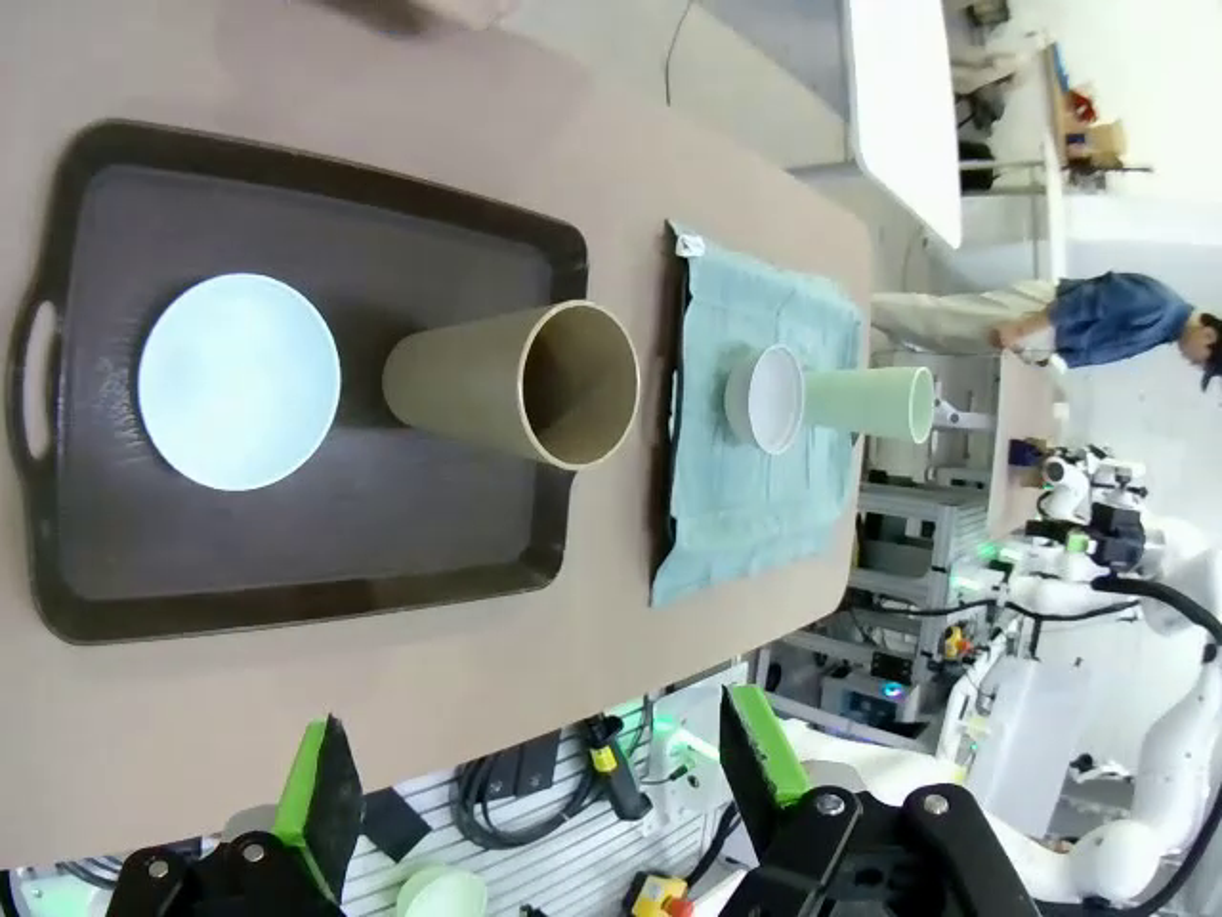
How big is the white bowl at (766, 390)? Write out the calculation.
Physical size ≈ 10.4 cm
Edges: (763, 350), (763, 449)
Size in pixels = 449 - 350 = 99 px
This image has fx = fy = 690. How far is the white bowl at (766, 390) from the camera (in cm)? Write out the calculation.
Distance from the camera = focal length · physical size / size in pixels = 690 · 10.4 / 99 = 72.5 cm
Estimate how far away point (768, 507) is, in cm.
79.3
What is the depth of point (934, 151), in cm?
119.8
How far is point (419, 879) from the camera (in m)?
0.653
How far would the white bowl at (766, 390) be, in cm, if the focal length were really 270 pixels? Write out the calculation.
Distance from the camera = focal length · physical size / size in pixels = 270 · 10.4 / 99 = 28.4 cm
